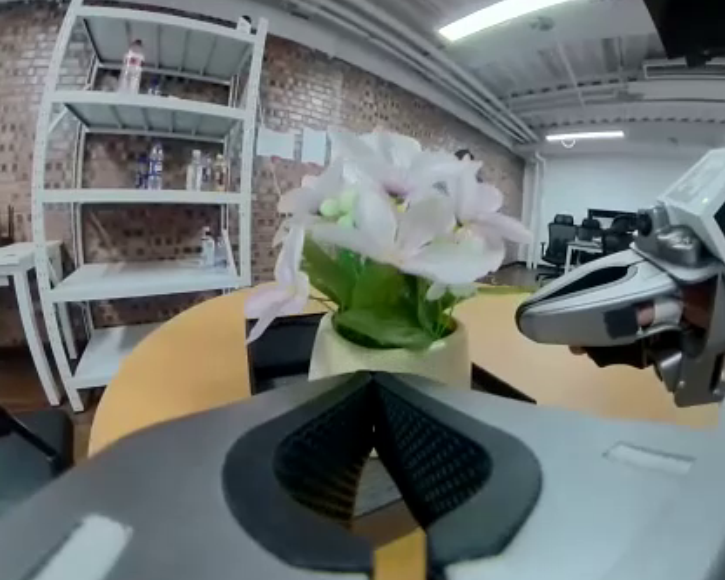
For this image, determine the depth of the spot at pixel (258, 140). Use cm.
161cm.
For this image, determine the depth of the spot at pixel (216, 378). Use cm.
33cm.
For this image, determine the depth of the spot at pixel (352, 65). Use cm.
182cm.
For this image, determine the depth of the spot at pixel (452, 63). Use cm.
187cm.
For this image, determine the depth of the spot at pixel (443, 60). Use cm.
181cm.
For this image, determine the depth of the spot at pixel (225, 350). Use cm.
40cm.
